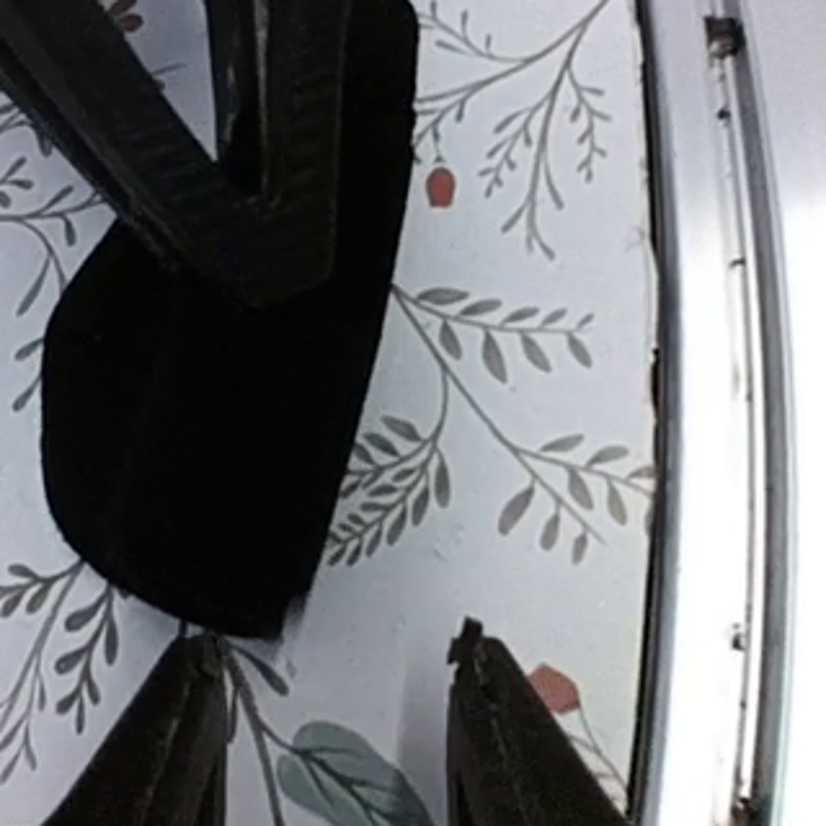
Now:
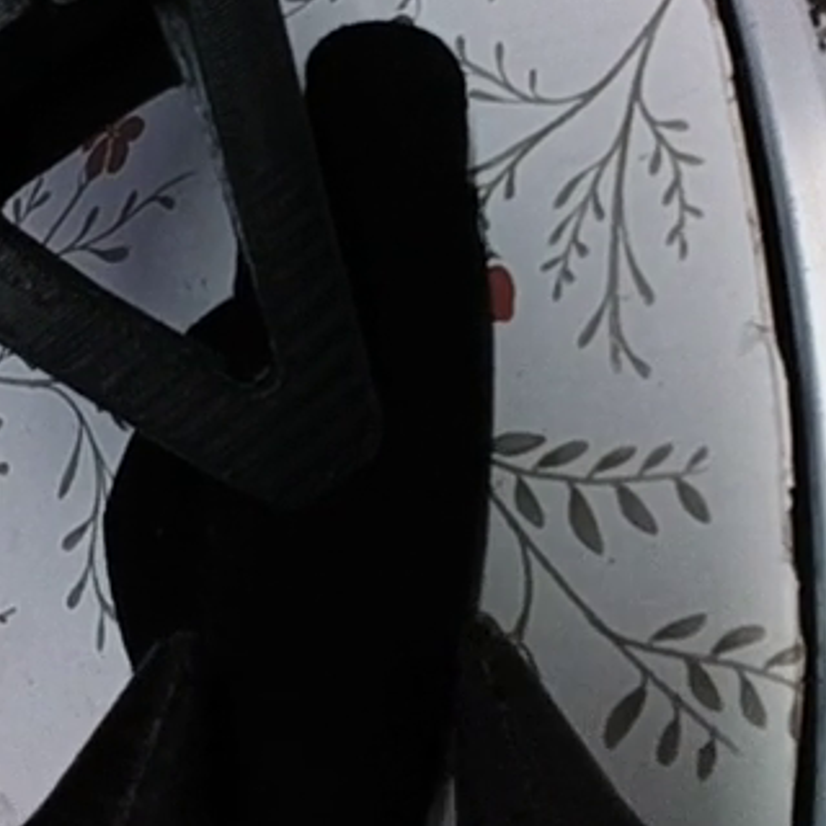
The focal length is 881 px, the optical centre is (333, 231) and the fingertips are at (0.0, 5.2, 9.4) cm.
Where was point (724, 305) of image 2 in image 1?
[615, 218]
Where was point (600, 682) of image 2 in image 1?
[497, 481]
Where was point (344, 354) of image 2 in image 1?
[321, 198]
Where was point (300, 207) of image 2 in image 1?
[324, 84]
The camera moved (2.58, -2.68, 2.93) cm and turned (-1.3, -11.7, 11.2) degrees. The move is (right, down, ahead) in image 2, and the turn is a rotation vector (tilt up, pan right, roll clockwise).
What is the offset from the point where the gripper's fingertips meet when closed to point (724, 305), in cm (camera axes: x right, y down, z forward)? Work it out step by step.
In image 1: (615, 218)
Lens distortion: significant, but it mostly cancels in the depth
Without the rotation = (615, 218) rotated by (1.3, 11.7, -11.2) degrees = (819, 118)
Disparity in y = 118 - 305 = -187 px
Pixels from centre = 118 - 231 = -113 px
Depth = (focal length * move down - pixels from centre * move ahead) / disparity = (881 * (-2.68) - (-113) * 2.93) / (-187) = (-2361.08 - (-331.09)) / (-187) = -2029.99 / (-187) = 10.9 cm
Right of the camera ≈ 5.2 cm
Down from the camera ≈ 1.0 cm
Offset = (right, down, depth) - fingertips = (5.2, 1.0, 10.9) - (0.0, 5.2, 9.4) = (5.2, -4.2, 1.5) cm
Between the fingers? no
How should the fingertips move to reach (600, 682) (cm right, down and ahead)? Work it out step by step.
In image 1: (497, 481)
Lens distortion: too large to triangulate
Estimated depth ≈ 9.3 cm
Right of the camera ≈ 3.2 cm
Down from the camera ≈ 5.4 cm
Offset = (right, down, depth) - fingertips = (3.2, 5.4, 9.3) - (0.0, 5.2, 9.4) = (3.2, 0.2, -0.1) cm
Between the fingers? maybe
